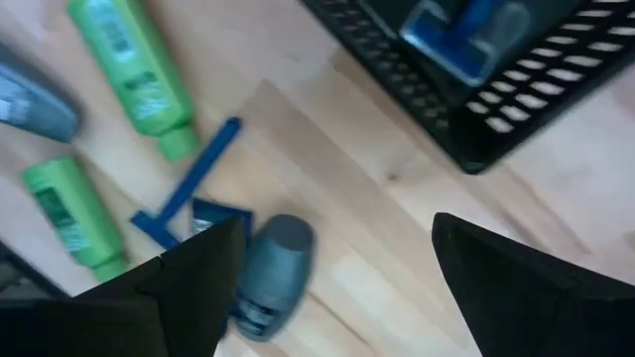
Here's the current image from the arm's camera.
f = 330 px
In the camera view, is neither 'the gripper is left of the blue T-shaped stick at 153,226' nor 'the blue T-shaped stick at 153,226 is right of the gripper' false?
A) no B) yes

A

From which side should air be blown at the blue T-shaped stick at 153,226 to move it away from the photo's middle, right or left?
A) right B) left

A

